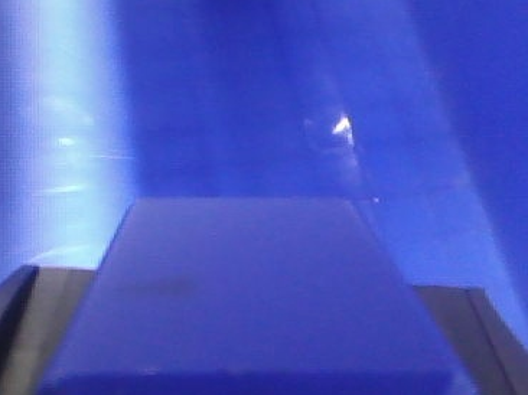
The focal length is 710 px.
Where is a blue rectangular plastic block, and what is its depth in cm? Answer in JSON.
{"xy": [253, 375], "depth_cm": 6.4}
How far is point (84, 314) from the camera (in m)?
0.08
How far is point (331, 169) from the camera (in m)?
0.41
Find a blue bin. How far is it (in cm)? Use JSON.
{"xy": [458, 46], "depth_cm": 41.0}
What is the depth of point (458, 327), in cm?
9.9
